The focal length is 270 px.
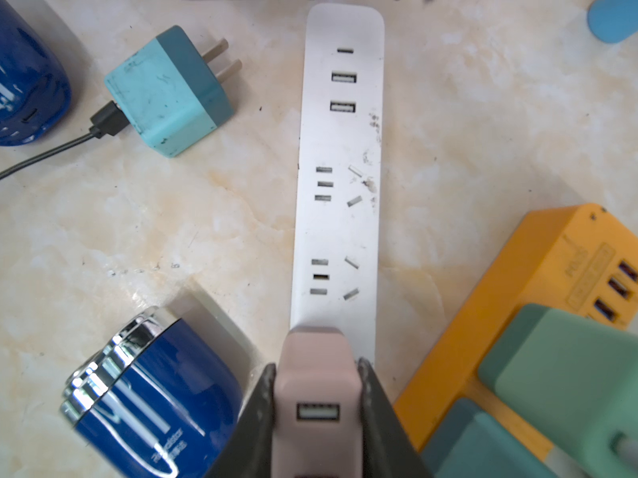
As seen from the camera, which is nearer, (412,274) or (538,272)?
(538,272)

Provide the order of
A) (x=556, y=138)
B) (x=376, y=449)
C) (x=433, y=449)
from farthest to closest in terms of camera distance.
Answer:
(x=556, y=138) → (x=433, y=449) → (x=376, y=449)

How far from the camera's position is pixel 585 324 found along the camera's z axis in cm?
9.7

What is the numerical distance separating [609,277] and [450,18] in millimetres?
159

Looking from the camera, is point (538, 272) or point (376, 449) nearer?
point (376, 449)

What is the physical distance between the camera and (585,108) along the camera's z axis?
168 millimetres

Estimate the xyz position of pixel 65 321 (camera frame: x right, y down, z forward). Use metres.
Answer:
(-0.134, 0.041, 0.139)

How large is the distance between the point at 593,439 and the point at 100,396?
0.168 meters

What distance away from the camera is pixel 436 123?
0.524 ft

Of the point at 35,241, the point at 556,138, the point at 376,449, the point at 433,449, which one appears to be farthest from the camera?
the point at 556,138

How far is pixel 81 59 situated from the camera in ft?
0.475

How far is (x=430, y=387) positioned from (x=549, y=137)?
0.156m

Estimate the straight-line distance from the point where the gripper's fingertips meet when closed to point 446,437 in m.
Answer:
0.061

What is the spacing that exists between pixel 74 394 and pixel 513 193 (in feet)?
0.786

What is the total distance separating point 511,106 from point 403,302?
131mm

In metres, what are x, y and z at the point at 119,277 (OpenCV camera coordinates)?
(-0.107, 0.019, 0.142)

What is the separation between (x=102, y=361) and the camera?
0.111 m

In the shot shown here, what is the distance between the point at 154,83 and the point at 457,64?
17.1 centimetres

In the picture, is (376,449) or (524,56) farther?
(524,56)

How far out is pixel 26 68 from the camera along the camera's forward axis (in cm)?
11.9

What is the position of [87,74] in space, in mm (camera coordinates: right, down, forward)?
(-131, -87, 145)

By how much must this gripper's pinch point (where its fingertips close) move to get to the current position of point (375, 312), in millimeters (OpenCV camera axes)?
(28, -15, 31)

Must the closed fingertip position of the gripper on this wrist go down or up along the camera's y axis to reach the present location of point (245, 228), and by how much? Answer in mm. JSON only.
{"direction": "up", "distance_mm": 53}

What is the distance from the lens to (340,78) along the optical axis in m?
0.134

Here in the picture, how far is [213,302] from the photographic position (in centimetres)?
14.5

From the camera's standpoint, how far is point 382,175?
15.6cm

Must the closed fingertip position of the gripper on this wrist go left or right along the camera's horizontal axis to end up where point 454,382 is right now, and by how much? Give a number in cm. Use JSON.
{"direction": "right", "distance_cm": 6.3}
